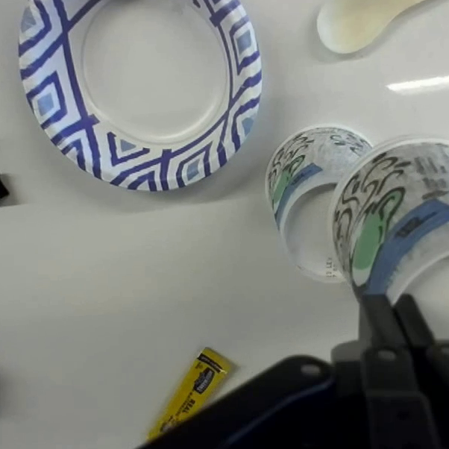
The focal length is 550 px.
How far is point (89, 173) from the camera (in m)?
0.40
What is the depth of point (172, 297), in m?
0.44
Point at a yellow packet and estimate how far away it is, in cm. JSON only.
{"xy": [210, 368], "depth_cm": 46.0}
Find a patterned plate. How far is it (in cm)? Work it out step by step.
Pixel: (141, 161)
Opposite edges: (25, 90), (260, 90)
Size in pixels = 260 − 25 = 235 px
Actual size ≈ 14.8 cm
Depth = focal length × actual size / size in pixels = 550 × 14.8 / 235 = 34.6 cm
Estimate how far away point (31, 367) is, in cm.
46.8
